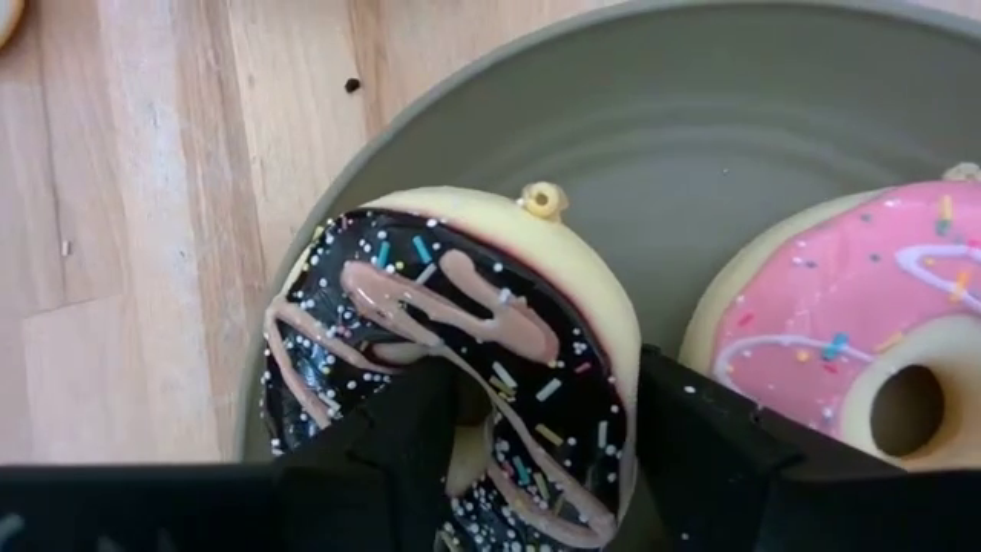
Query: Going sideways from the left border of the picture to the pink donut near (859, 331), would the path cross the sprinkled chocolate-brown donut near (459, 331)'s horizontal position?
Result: yes
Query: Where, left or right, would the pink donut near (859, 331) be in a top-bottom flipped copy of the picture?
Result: right
